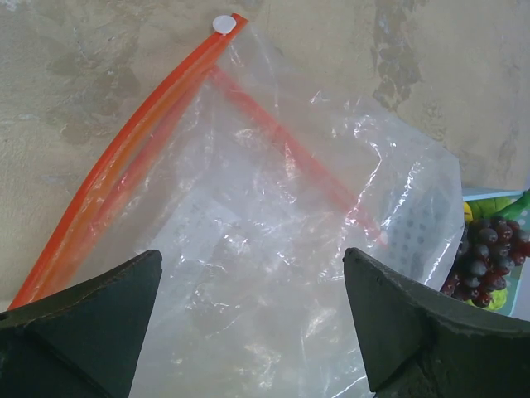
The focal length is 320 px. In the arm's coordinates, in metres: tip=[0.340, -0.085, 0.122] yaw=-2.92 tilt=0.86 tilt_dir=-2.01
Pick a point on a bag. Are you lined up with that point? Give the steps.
Bag: at (249, 172)
Spot straight below the gripper: (171, 213)
Offset right in the image ≈ 0.067 m
Offset up in the image ≈ 0.027 m
Image right, in the arm's axes = (cos(yaw), sin(yaw)) = (cos(-2.92), sin(-2.92)) = (-0.976, -0.220)
Image up, in the arm's axes = (-sin(yaw), cos(yaw)) = (0.220, -0.976)
Move = offset right × image right + offset up × image up = 0.067 × (-0.976, -0.220) + 0.027 × (0.220, -0.976) = (-0.059, -0.041) m
Target = tip + move = (0.340, -0.085) + (-0.059, -0.041) = (0.281, -0.126) m
Length of the move = √((-0.059)² + (-0.041)²) = 0.072 m
Lined up (within 0.02 m)? 0.072 ≥ 0.02, so no
